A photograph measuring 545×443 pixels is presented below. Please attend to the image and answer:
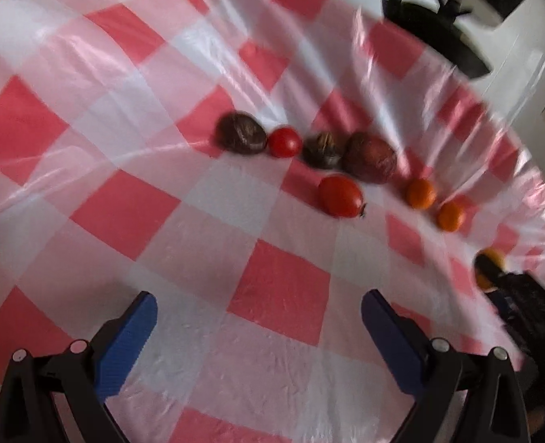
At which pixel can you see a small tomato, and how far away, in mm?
(284, 142), 214 mm

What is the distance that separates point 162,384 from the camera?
0.288 feet

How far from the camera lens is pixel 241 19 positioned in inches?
8.19

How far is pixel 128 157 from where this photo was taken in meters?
0.16

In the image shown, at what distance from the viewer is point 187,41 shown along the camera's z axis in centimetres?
15.5

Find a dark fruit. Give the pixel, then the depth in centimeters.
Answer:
[242,133], 19.8 centimeters

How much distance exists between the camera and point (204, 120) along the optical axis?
0.615ft

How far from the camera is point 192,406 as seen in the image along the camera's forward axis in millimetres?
86

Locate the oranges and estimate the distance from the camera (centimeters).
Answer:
(420, 193), 26.0 centimeters

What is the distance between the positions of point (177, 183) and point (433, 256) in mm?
267

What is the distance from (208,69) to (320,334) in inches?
8.38

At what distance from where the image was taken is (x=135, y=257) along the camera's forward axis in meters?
0.12

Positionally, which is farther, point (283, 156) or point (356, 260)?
point (283, 156)

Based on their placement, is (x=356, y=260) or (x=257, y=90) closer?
(x=356, y=260)

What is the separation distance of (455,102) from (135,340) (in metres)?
0.33

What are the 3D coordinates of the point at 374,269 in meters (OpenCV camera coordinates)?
(0.082, 0.038, 0.186)

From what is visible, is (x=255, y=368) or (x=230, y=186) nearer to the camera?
(x=255, y=368)

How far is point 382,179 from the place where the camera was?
245mm

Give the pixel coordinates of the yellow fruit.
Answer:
(495, 254)

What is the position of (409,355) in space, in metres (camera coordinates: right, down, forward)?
(0.046, 0.044, 0.065)

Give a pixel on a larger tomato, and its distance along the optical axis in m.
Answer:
(341, 196), 0.193 m

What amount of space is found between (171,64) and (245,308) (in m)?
0.17
